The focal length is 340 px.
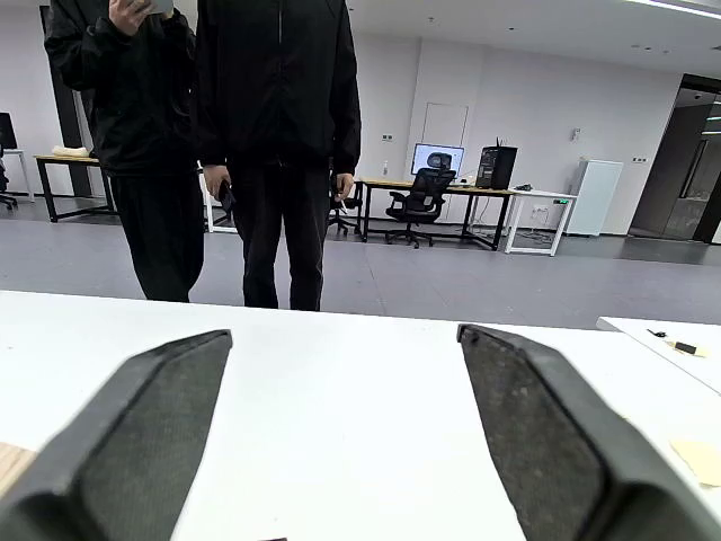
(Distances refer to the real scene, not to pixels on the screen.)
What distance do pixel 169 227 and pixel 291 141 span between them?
41.7 centimetres

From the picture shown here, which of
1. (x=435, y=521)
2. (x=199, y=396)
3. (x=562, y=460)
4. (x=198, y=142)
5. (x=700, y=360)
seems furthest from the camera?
(x=198, y=142)

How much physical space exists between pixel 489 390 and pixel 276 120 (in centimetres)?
93.1

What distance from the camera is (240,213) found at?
0.93 m

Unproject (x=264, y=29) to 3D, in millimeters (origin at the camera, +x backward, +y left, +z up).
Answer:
(-820, 227, 632)

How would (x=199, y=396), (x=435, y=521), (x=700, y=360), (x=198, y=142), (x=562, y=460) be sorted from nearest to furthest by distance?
(x=562, y=460) → (x=199, y=396) → (x=435, y=521) → (x=700, y=360) → (x=198, y=142)

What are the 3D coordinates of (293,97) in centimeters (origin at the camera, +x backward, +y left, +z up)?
(-85.1, 16.2, 48.7)

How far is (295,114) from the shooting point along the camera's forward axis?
858 mm

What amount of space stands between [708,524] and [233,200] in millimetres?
1003

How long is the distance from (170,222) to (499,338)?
3.465ft

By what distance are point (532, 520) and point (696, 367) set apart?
454 millimetres

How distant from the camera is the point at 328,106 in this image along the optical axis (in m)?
0.89

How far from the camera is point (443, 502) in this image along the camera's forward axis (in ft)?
0.66

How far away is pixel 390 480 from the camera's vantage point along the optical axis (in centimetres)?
21.2

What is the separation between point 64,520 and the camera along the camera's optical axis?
0.04 meters

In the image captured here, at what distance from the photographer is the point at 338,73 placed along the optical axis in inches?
35.07

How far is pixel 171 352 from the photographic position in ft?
0.24

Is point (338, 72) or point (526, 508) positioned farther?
point (338, 72)

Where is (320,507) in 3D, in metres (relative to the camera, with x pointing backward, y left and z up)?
(-0.193, 0.021, -0.120)

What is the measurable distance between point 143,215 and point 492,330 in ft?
3.50

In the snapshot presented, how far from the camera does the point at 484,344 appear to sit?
0.08 meters

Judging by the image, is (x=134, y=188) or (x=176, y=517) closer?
(x=176, y=517)
